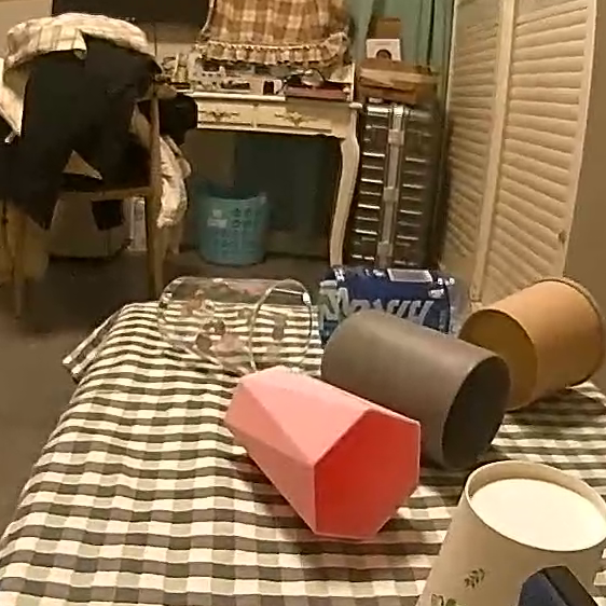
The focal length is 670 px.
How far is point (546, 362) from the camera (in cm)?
40.8
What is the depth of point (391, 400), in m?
0.36
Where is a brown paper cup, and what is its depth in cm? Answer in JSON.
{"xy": [548, 329], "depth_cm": 41.3}
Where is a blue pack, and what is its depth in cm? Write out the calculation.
Position in the image: (416, 294)
Edge pixels: (319, 305), (455, 297)
Apparent span = √((455 - 319)² + (305 - 297)²) = 136 px
Real span ≈ 10.4 cm
Distance = focal length × real span / apparent span = 670 × 10.4 / 136 = 51.2 cm
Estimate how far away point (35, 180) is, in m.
1.63
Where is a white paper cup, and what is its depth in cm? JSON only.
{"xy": [524, 519], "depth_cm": 19.9}
